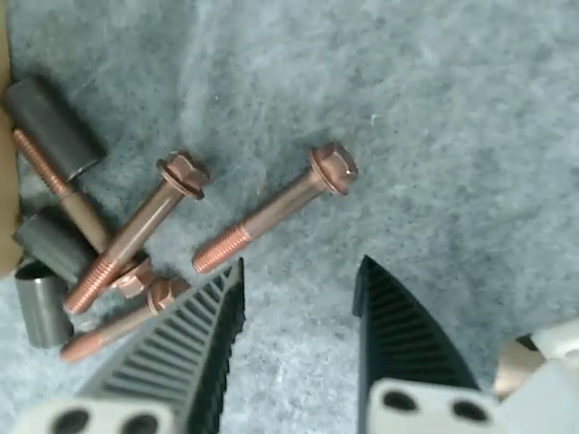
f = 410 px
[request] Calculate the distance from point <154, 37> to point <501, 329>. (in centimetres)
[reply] 17.4cm
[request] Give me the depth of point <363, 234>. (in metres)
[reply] 0.160m
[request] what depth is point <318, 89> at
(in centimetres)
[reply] 13.8cm
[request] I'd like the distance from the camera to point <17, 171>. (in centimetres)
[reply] 16.7cm
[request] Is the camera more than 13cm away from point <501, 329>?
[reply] yes
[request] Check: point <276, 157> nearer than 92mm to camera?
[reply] no
